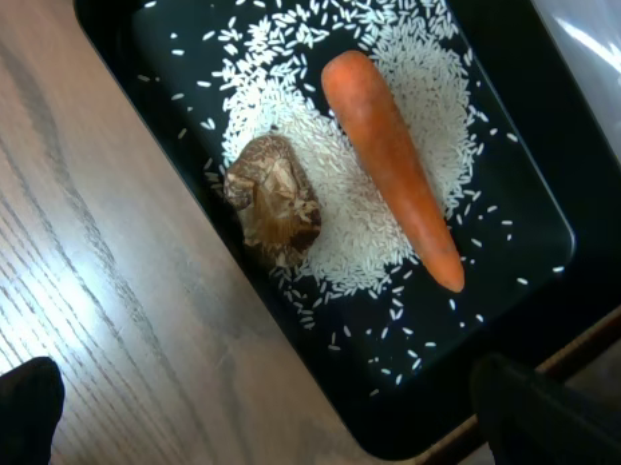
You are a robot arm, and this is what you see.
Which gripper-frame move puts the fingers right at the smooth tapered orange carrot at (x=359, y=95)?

right: 4.4cm, up: 3.6cm, forward: 14.5cm

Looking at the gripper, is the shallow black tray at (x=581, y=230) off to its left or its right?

right

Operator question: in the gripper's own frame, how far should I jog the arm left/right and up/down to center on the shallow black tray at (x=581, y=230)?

right: 18.4cm, down: 4.2cm

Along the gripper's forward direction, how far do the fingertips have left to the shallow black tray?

15.5cm

